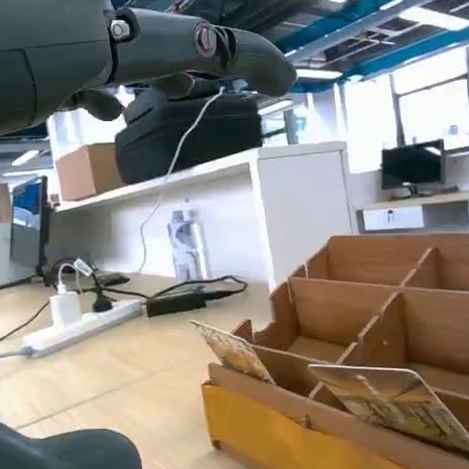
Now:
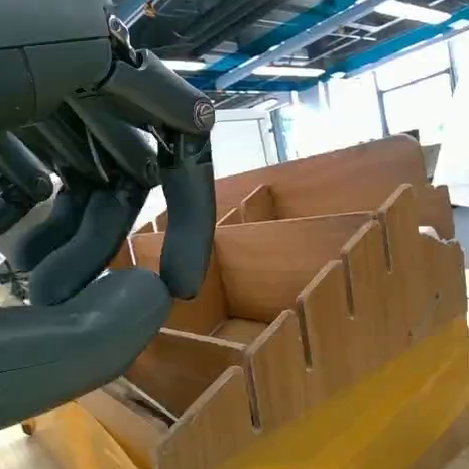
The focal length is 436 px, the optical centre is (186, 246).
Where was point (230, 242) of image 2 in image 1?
[422, 303]
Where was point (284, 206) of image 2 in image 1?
[454, 269]
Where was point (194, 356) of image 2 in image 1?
[467, 412]
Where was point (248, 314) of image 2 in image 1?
[439, 363]
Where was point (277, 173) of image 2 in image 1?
[444, 240]
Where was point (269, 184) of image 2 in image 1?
[436, 247]
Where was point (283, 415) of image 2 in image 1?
out of view
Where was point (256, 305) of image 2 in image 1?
[451, 357]
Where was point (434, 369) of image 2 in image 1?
out of view
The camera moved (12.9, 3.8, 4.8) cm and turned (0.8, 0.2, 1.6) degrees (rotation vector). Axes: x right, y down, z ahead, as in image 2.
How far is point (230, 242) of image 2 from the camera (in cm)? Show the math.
Same point in image 1: (422, 303)
Lens distortion: small
Corrected for the turn = (422, 303) rotated by (-0.8, -0.2, -1.6) degrees = (422, 302)
Shift in x = 422 − 230 = 192 px
Pixels from centre = 422 − 186 = 236 px
Depth = (focal length × move right − pixels from centre × move ahead) ÷ shift = (436 × 12.9 − 236 × 4.8) ÷ 192 = (5624.4 − 1132.8) ÷ 192 = 4491.6 ÷ 192 = 23.4 cm
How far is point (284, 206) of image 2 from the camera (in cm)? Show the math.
Same point in image 1: (454, 269)
Lens distortion: small
Corrected for the turn = (454, 269) rotated by (-0.8, -0.2, -1.6) degrees = (453, 268)
Shift in x = 453 − 284 = 169 px
Pixels from centre = 453 − 186 = 267 px
Depth = (focal length × move right − pixels from centre × move ahead) ÷ shift = (436 × 12.9 − 267 × 4.8) ÷ 169 = (5624.4 − 1281.6) ÷ 169 = 4342.8 ÷ 169 = 25.7 cm
